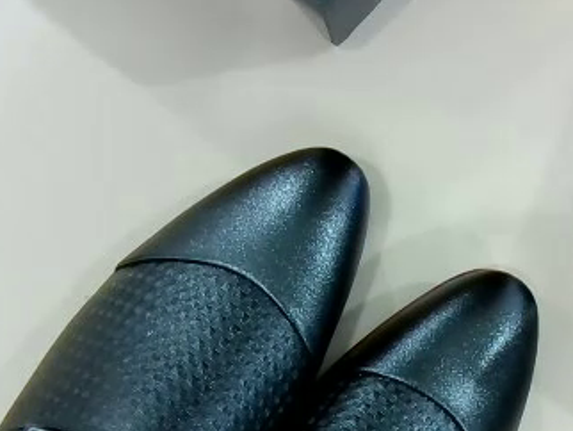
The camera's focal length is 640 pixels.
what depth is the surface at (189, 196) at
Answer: 27.1 cm
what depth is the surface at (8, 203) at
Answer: 26.8 cm
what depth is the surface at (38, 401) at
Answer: 19.1 cm
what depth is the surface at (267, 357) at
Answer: 20.7 cm
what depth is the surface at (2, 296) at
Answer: 25.9 cm
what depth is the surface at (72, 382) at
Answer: 19.2 cm
